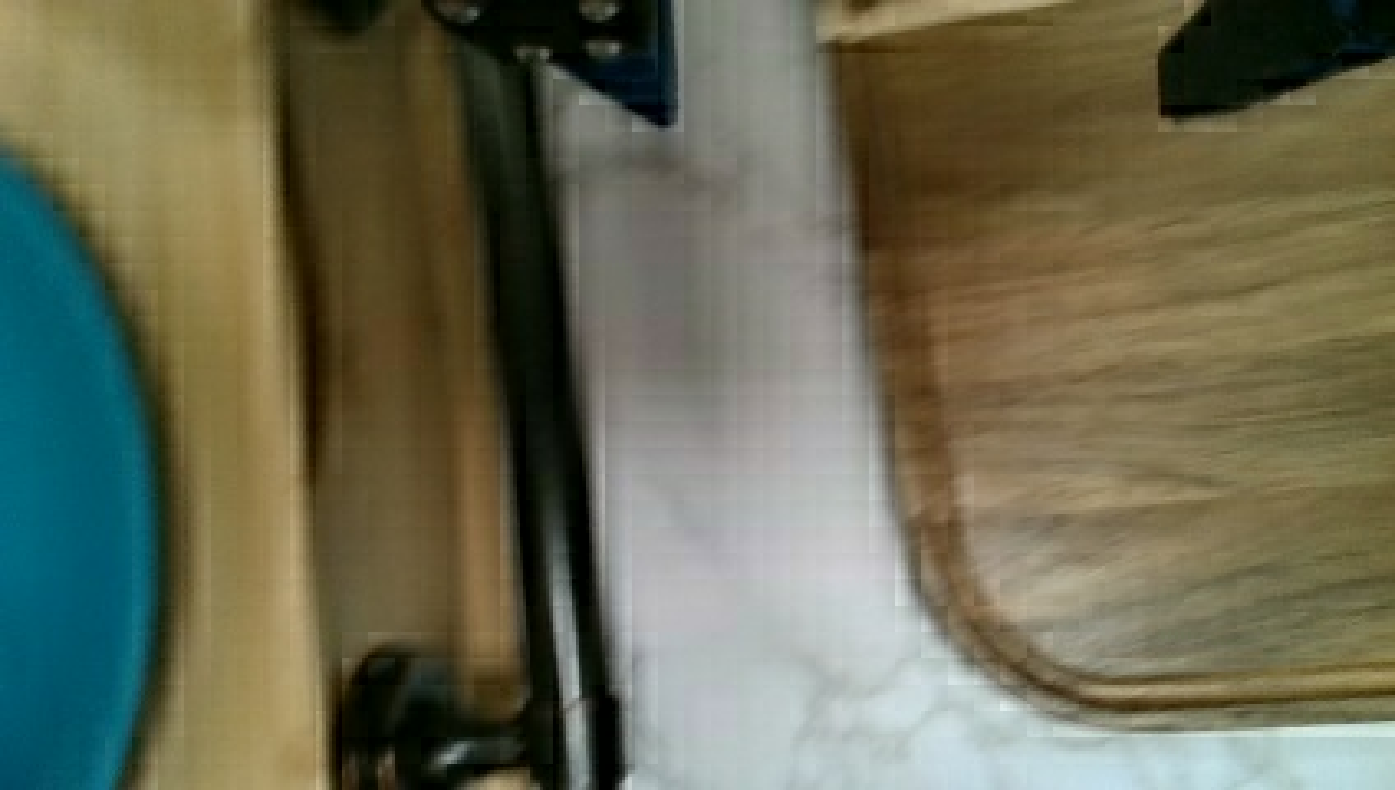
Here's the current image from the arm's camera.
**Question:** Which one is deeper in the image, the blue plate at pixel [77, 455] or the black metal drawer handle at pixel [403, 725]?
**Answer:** black metal drawer handle

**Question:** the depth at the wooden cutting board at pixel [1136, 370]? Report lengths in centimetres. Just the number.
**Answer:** 30.3

